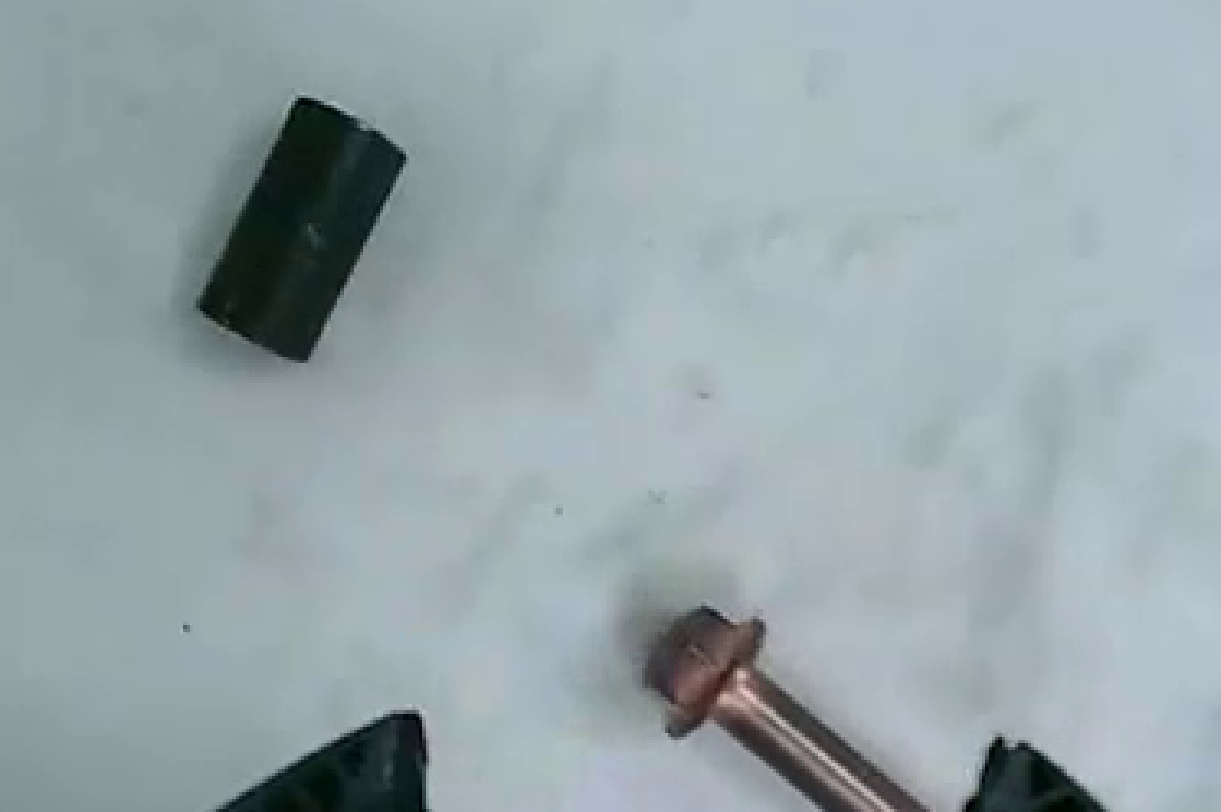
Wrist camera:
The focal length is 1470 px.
How wide is the sleeve near column 302, row 227 from the gripper's point of view? Give it in metres.
Approximately 0.019 m.
How long do you think the sleeve near column 302, row 227 is? Give it in metres.
Maybe 0.036 m.
Please report the distance between the lens and the bolt near column 810, row 748. Give it in metres.
Roughly 0.223 m from the viewpoint.
So how far away from us is the sleeve near column 302, row 227 in this picture? Give it in metres.
0.222 m.
